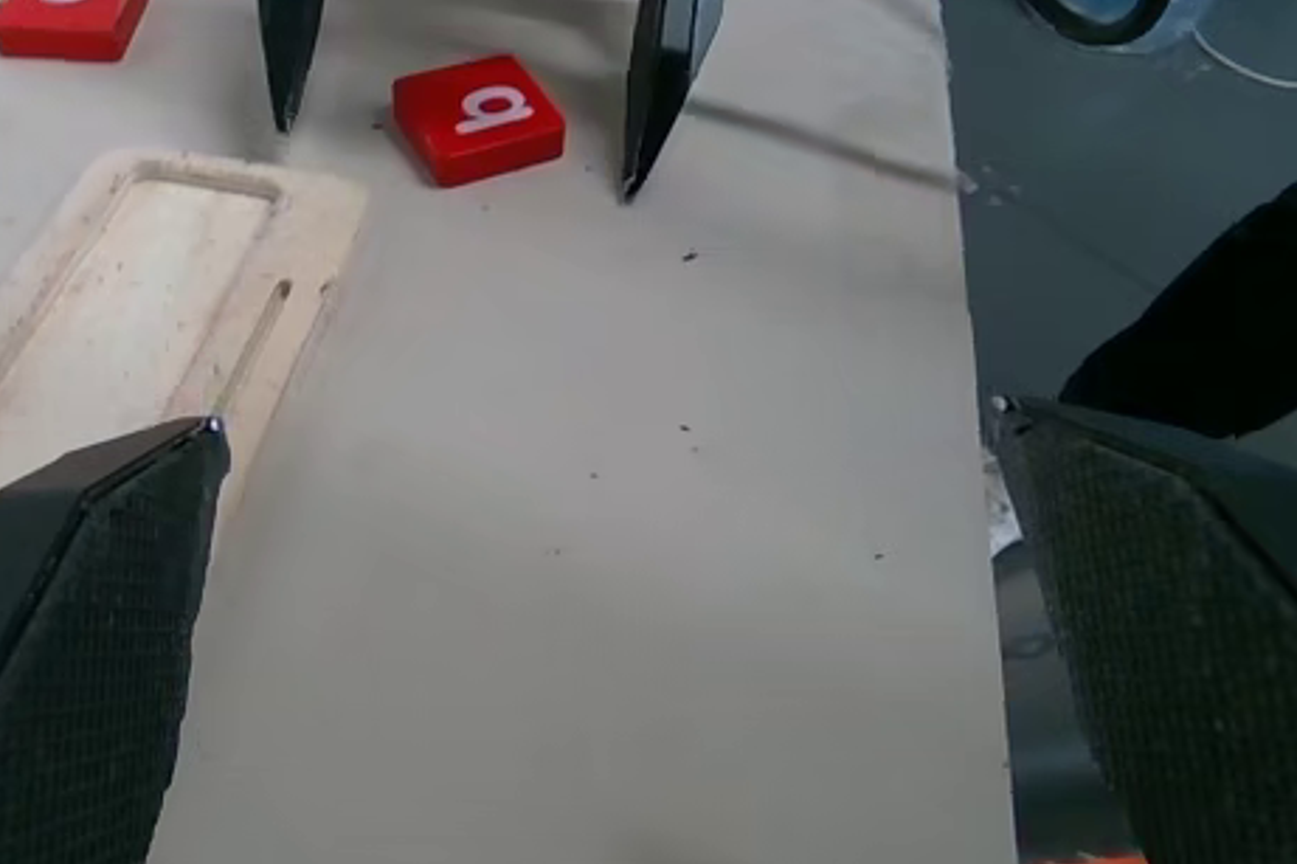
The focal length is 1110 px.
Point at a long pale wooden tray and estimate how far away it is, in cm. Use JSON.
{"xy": [181, 280], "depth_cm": 21.3}
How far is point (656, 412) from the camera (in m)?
0.200
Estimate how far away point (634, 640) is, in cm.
16.9
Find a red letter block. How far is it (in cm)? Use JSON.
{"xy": [479, 119], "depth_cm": 24.0}
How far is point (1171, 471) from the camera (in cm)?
7.8
